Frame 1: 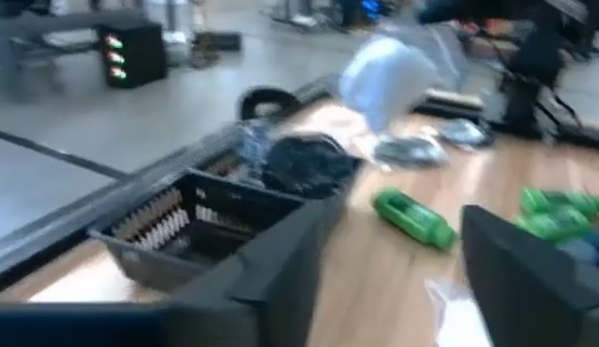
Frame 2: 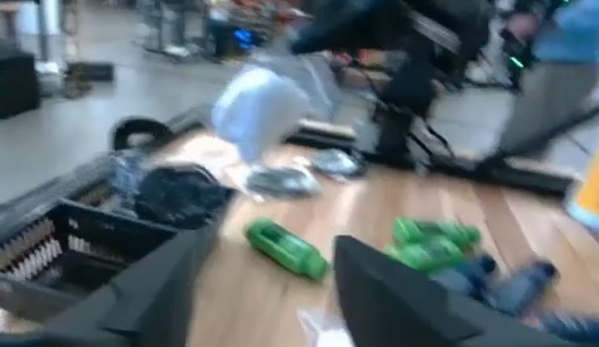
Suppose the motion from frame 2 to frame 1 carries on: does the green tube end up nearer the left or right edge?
Right
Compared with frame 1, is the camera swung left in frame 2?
No
